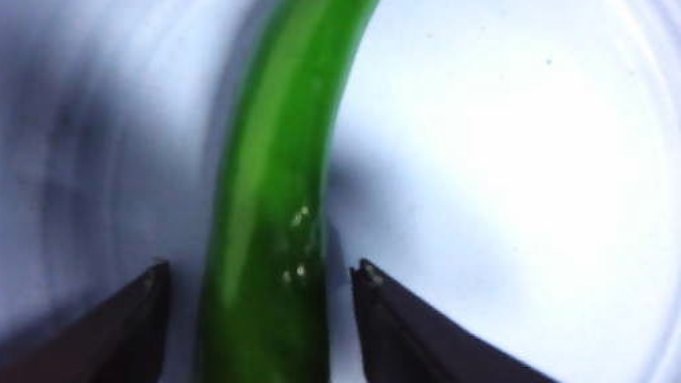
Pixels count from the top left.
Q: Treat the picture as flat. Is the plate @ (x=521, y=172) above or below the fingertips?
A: above
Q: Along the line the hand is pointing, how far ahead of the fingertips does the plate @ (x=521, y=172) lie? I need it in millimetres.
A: 44mm
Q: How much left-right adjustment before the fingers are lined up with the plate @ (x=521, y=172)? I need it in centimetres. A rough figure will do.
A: right by 7cm
